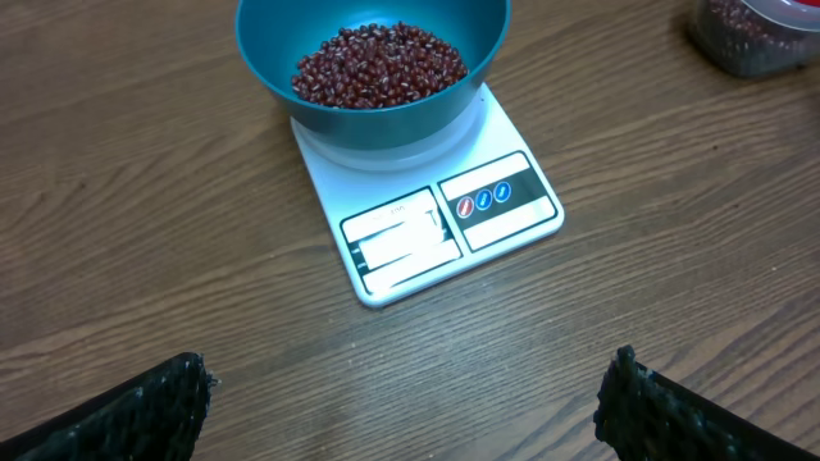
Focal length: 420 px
I need to know whether the blue bowl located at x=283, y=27 is less than 130 millimetres from the hand's fingertips. True or false? Answer: False.
How much does the wrist need to advance for the fingertips to be even with the scale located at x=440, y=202? Answer: 196 millimetres.
Lateral shift needed to align the end effector with the scale? Answer: Right: 19 millimetres.
